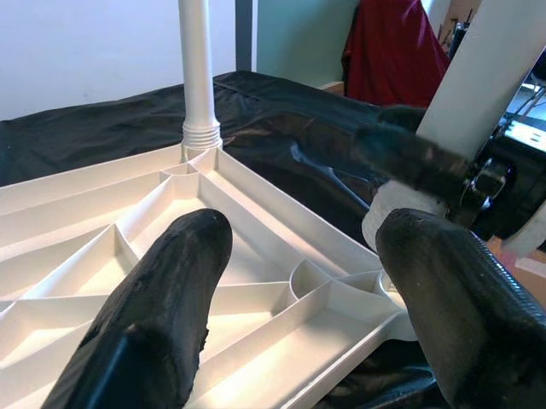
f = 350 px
Does the gap between the lens and point [146, 151] exceed 50 inches? Reply YES or NO.
=> NO
Point [485, 288] vs point [180, 168]: is the first one farther from the camera? Reply YES or NO.
=> NO
Depth estimate for point [205, 54], please. A rough figure will do. Spell it out.
=> Fifteen inches
How far into the scene is point [501, 222], counting from the camera? A rough figure will do. Spell it out.
=> Seven inches
Between point [351, 253] and point [205, 54], how far is it? A rough figure will do. Spell it out.
=> Eleven inches
